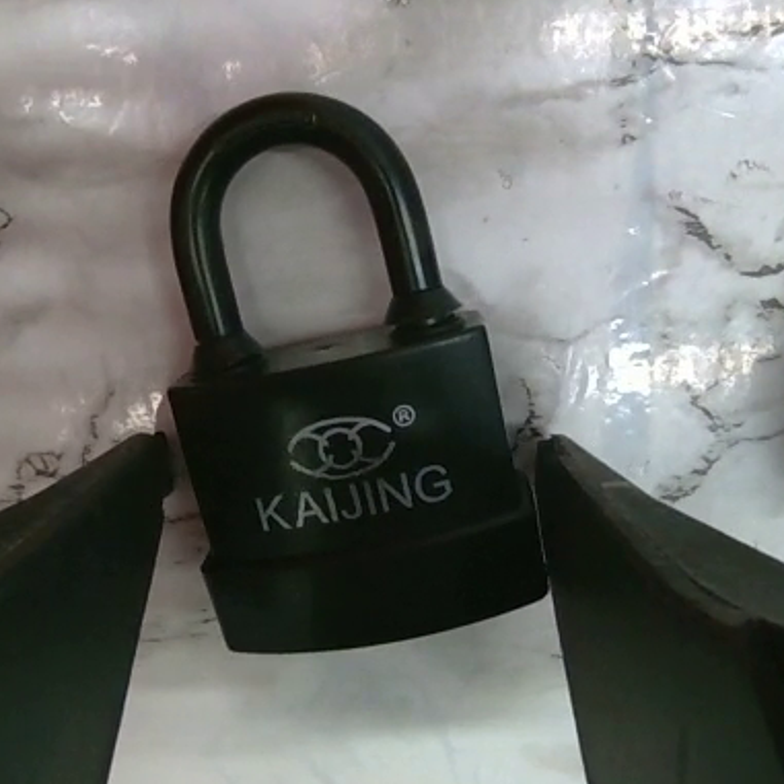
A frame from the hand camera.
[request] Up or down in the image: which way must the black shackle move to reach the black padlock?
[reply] Down.
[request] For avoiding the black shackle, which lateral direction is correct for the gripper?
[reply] Right.
